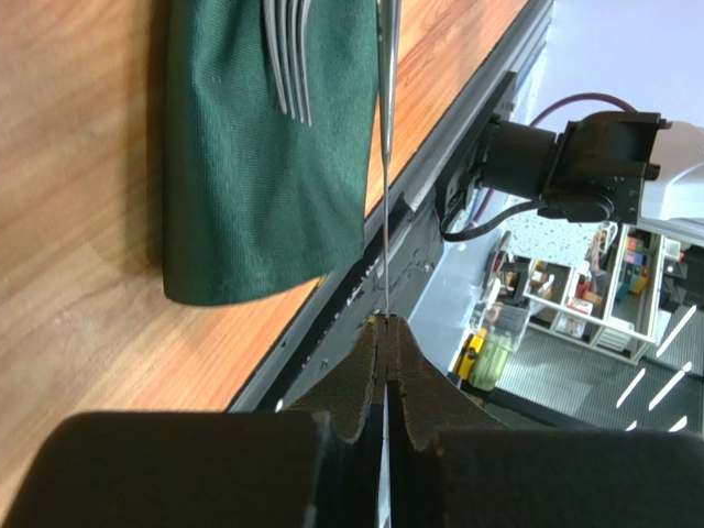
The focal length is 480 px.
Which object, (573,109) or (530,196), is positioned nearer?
(530,196)

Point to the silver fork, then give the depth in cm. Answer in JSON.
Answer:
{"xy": [292, 61], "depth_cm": 13.5}

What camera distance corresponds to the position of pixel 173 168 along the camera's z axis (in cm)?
11.7

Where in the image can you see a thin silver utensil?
(386, 165)

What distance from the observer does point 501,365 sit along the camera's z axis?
395.3 cm

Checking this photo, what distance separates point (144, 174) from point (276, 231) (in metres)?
0.036

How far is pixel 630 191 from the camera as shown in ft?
1.146

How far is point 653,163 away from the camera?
13.34 inches

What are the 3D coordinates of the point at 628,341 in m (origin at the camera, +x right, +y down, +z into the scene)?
(2.390, 0.670, 3.892)

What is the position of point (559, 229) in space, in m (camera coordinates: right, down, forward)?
(1.098, -0.183, 2.427)

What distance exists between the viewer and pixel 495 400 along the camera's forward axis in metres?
3.939

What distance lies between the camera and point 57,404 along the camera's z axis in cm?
12.1

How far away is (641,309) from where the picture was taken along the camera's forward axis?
3.947 meters

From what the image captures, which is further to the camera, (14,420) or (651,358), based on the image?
(651,358)

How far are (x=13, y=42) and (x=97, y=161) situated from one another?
0.088 feet

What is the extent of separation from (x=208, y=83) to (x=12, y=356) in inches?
2.89

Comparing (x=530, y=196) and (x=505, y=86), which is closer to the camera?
(x=530, y=196)

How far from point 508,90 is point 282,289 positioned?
0.406m

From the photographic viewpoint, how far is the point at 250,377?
0.682 feet
